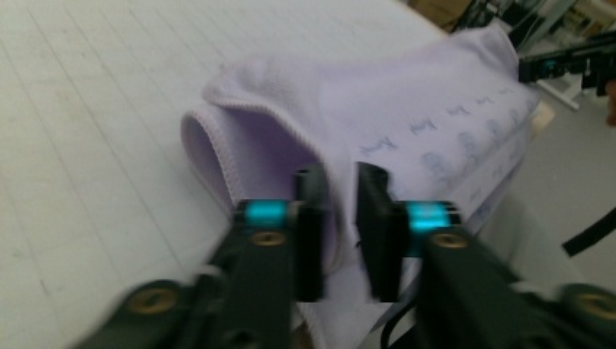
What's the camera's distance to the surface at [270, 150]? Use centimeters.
13.0 cm from the camera.
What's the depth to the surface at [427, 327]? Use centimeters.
Roughly 6.6 cm.
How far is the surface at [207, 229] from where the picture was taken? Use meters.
I'd estimate 0.141 m.
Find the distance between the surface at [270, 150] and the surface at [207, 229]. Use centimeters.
It's about 4.7 cm.
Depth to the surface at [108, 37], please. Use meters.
Roughly 0.203 m.
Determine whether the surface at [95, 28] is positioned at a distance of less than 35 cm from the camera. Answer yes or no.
yes
